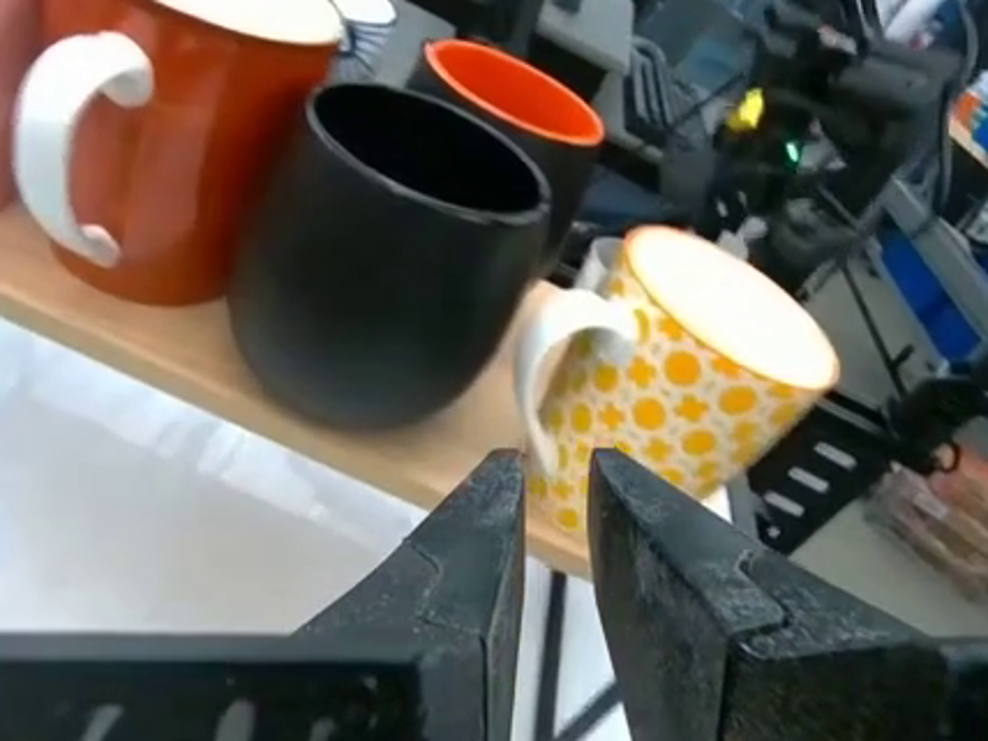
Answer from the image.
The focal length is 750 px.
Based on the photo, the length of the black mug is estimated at thirteen centimetres.
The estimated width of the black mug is nine centimetres.
